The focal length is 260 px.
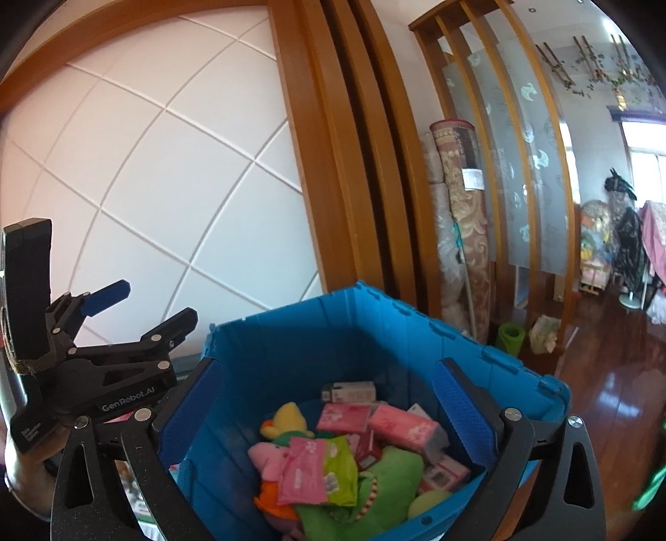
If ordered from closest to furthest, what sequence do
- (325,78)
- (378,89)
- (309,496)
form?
(309,496), (325,78), (378,89)

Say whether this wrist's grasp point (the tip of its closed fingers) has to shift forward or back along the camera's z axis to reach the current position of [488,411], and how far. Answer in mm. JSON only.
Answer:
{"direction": "back", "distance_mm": 60}

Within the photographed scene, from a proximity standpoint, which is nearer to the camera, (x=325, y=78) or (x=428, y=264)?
(x=325, y=78)

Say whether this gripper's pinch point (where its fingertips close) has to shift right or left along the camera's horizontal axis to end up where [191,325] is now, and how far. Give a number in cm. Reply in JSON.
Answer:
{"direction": "left", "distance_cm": 9.7}

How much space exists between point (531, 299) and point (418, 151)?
888mm

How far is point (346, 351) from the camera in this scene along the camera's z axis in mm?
675

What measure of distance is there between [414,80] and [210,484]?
1.578 meters

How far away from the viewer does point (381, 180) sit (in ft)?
2.652

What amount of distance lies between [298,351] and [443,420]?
0.391 meters

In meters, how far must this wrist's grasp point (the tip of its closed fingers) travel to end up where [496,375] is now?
0.257

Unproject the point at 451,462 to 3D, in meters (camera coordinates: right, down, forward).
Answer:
(0.189, 0.271, 0.288)

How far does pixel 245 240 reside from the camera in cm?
82.1

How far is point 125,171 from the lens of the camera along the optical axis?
23.65 inches

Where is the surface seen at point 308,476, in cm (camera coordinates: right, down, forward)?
(-2.6, 26.5, 28.2)

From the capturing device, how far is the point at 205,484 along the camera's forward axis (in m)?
0.181

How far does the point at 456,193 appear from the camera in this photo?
0.939m

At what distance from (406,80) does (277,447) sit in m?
1.482

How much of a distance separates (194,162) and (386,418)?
0.878 m

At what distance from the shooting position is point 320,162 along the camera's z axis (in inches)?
29.68

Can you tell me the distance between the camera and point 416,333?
42.4cm

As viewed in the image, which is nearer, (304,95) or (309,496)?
(309,496)

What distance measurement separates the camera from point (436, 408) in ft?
1.252

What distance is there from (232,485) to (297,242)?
76.7 centimetres

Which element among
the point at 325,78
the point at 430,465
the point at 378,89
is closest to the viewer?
the point at 430,465

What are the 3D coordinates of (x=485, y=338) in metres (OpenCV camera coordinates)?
(0.783, 0.269, 1.088)

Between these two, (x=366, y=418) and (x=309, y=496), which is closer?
(x=309, y=496)

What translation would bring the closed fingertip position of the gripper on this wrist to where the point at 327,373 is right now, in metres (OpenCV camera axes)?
(-0.002, 0.204, 0.538)
